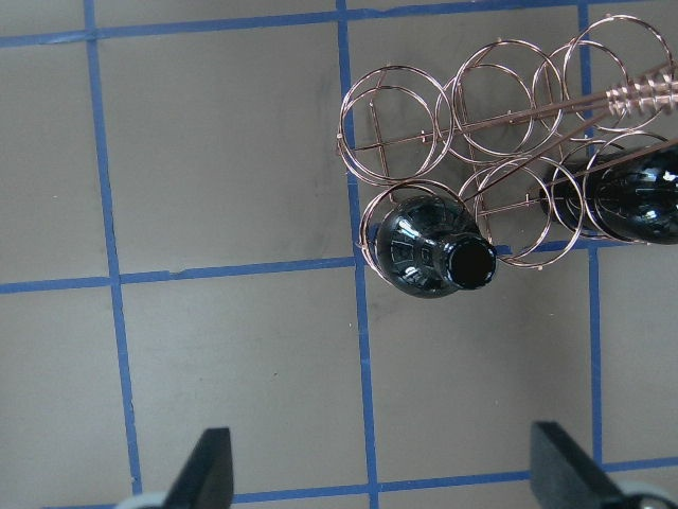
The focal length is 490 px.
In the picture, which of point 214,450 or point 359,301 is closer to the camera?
point 214,450

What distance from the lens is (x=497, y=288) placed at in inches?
19.67

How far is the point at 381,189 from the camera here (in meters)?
0.490

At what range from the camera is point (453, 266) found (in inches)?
9.37

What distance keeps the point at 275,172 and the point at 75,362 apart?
0.922 ft

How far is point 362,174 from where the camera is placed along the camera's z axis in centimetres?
48.8

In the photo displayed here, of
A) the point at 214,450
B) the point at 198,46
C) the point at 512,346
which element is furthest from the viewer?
the point at 512,346

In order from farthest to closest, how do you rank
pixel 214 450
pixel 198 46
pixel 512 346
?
pixel 512 346 > pixel 198 46 > pixel 214 450

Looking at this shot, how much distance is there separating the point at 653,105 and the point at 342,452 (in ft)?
1.447

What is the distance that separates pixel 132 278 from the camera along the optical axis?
19.34 inches

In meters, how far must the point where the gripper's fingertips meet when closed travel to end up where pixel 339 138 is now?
0.256

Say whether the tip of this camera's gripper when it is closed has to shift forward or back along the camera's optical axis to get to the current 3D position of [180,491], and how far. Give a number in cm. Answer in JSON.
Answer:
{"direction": "back", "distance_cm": 4.9}

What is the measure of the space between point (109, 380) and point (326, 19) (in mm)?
421

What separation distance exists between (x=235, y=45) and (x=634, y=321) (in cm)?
48.9

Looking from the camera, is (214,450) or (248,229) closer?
(214,450)

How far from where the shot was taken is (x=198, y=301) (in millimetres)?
495

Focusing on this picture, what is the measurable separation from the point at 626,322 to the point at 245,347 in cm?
39.4

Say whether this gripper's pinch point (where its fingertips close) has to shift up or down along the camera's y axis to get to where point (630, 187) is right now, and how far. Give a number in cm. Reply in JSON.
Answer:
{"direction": "up", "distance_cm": 10.5}

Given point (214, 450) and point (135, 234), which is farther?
point (135, 234)

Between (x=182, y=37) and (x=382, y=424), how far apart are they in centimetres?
43.5

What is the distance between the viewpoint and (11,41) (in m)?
0.470

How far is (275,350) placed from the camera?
501 mm

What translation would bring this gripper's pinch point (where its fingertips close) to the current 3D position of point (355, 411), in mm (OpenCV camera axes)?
(0, 106, 348)

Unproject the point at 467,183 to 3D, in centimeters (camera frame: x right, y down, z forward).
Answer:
(11.2, -6.1, 44.6)

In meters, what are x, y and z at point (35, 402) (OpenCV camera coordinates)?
(-0.318, 0.155, 0.500)

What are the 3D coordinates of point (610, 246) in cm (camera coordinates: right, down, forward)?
(27.1, -0.5, 49.9)

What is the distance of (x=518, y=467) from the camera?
516 millimetres
